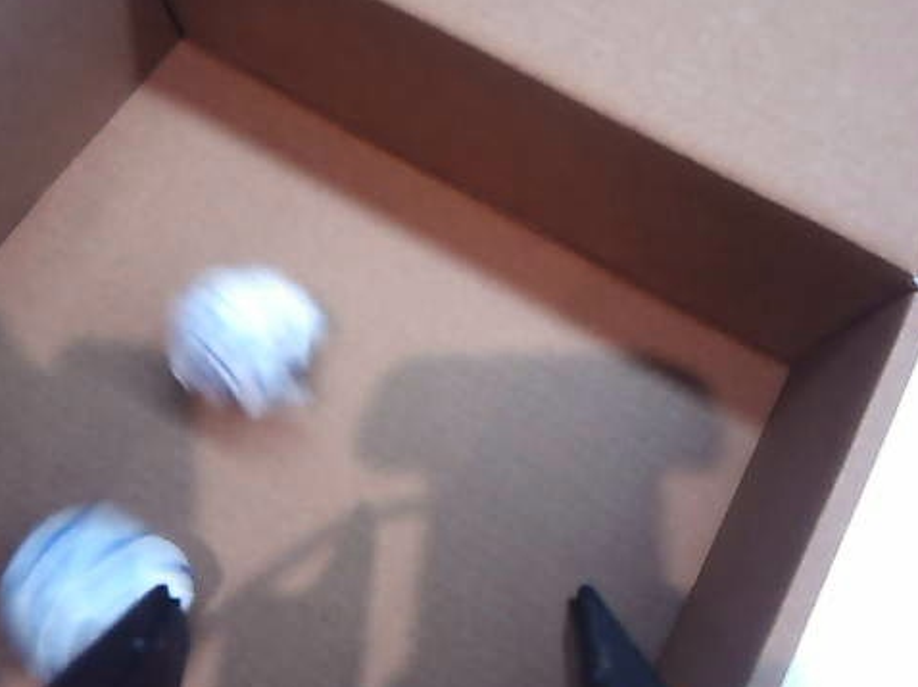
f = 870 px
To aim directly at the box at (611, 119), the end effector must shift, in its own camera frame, up.
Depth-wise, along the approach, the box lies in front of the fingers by 4.2 inches.
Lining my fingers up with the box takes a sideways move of 1.5 inches to the right.
